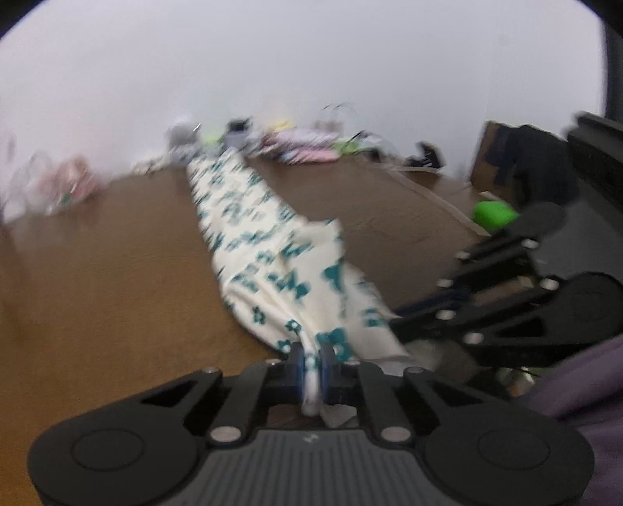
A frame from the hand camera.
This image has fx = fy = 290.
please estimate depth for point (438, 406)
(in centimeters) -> 6.8 centimeters
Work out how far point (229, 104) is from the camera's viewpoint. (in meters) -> 0.693 meters
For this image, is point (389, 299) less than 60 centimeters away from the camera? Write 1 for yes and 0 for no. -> 1
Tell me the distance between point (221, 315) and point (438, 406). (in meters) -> 0.203 meters
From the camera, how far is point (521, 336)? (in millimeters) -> 105 millimeters
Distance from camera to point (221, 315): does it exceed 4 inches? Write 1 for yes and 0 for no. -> 1
